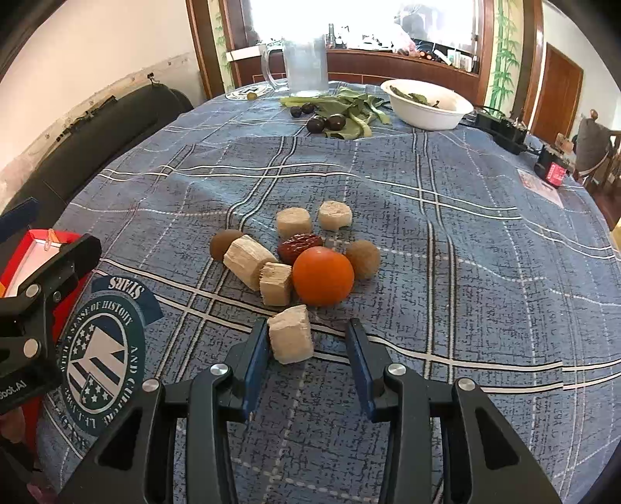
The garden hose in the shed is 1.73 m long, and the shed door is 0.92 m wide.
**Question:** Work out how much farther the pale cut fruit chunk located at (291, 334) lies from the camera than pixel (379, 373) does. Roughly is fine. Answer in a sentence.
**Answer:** Behind pixel (379, 373), at a greater camera distance, sits the pale cut fruit chunk located at (291, 334), by 3 cm.

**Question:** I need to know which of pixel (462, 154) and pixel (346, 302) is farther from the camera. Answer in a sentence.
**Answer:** In terms of distance to the camera, between pixel (462, 154) and pixel (346, 302) the larger belongs to pixel (462, 154).

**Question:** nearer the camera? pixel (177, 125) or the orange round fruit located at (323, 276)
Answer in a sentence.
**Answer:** Out of pixel (177, 125) and the orange round fruit located at (323, 276), closest to the camera is the orange round fruit located at (323, 276).

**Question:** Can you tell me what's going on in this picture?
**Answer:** A black two-fingered gripper reaches over a table with a blue patterned cloth, where pale chunks, an orange ball-like item and some brown items are clustered, with leaves and a white bowl further back.

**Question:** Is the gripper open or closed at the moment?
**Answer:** The gripper is open, with its two black fingers spread apart.

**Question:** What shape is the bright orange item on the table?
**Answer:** It is round, like a ball.

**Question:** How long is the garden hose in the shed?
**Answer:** The garden hose is 1.73 m long.

